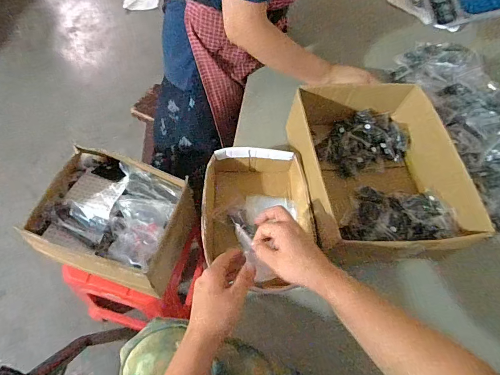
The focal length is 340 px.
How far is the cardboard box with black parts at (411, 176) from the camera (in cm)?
62.1
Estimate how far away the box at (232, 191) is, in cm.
60.4
